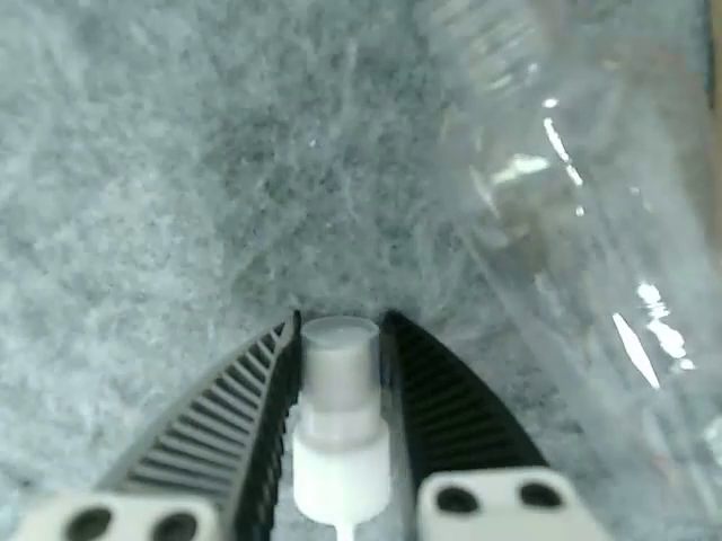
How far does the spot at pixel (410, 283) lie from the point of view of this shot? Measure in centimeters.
Somewhere near 10.9 centimeters.
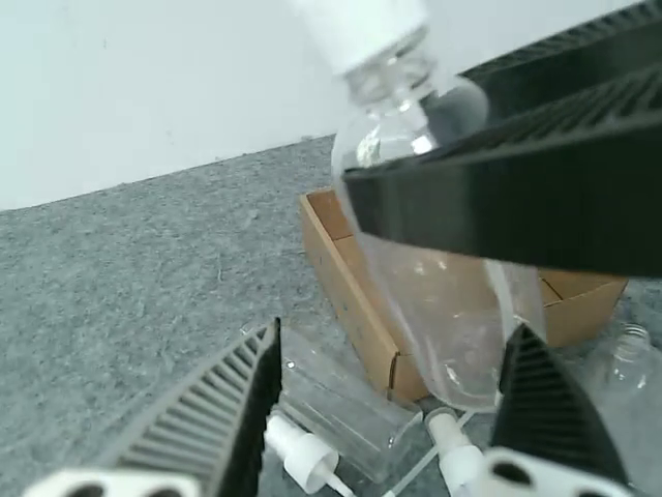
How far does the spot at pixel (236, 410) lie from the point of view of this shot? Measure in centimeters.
Somewhere near 9.2 centimeters.
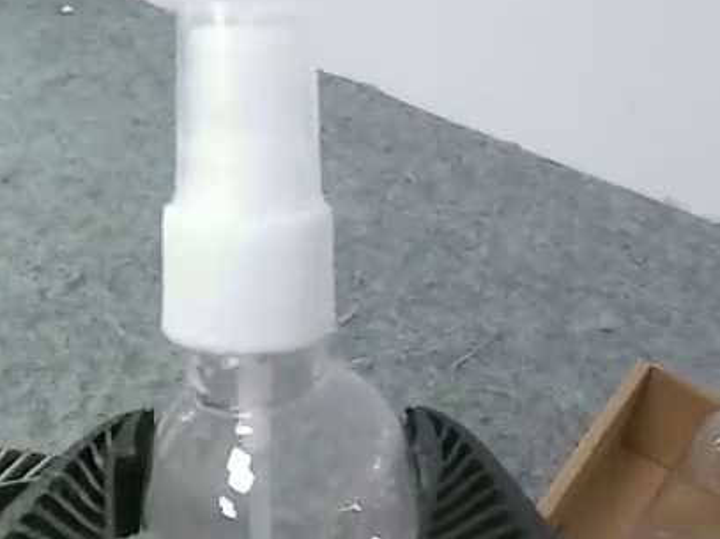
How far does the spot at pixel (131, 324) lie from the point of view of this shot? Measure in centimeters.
Somewhere near 40.6 centimeters.
